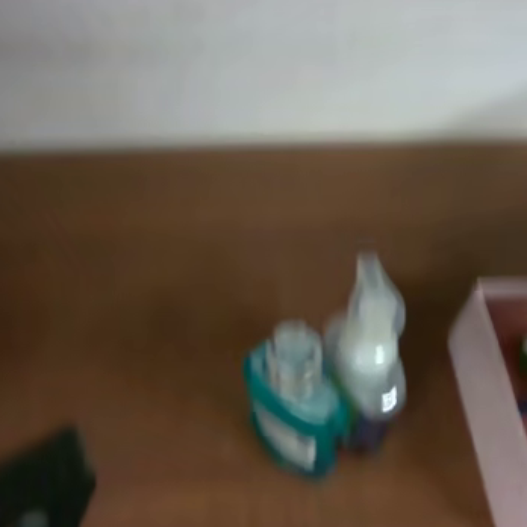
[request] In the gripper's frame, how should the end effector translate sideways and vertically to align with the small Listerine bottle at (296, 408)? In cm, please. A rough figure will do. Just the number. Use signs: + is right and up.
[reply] [-2, -13]
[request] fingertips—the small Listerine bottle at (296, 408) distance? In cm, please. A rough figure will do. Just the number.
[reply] 21
